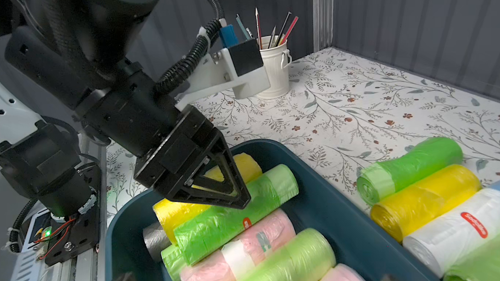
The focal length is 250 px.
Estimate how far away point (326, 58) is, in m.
0.752
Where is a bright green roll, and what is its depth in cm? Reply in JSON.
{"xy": [384, 178], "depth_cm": 31.5}
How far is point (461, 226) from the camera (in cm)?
25.4
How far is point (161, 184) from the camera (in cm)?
18.5
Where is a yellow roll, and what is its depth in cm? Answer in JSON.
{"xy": [428, 198], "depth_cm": 28.6}
